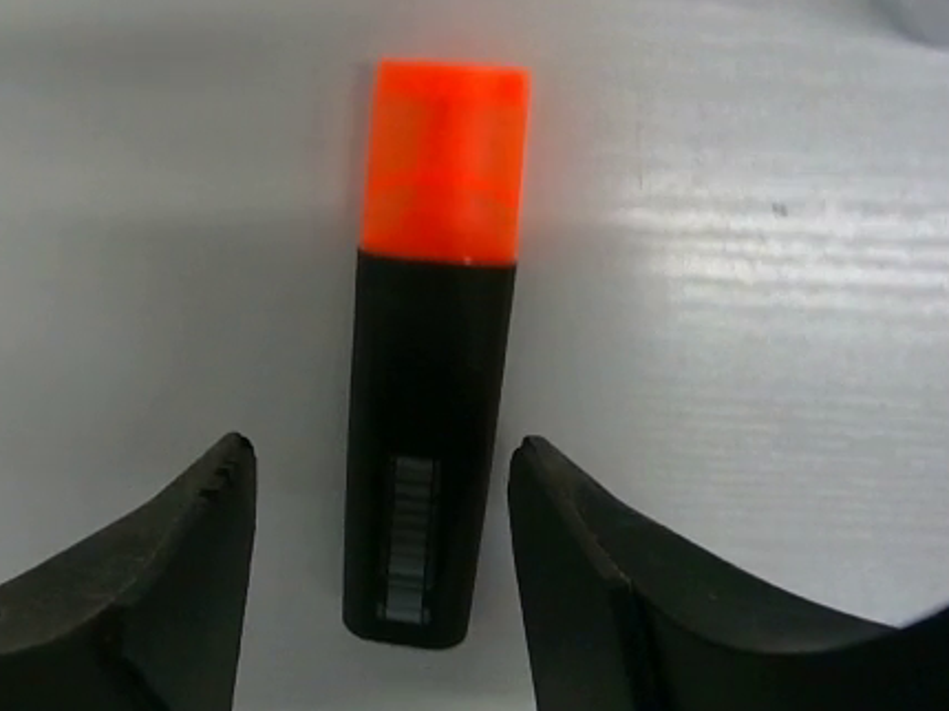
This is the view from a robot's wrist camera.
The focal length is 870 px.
Q: Left/right offset of the orange cap at (449, 120) with respect to the end effector in inches?
A: 0.4 right
Q: Work out how far the gripper fingertips are from the orange-capped marker at (438, 252). In inches, please. Number only.
A: 1.4
Q: Determine the axial distance between the fingertips and the orange cap at (449, 120). In inches, please. Number only.
A: 1.3
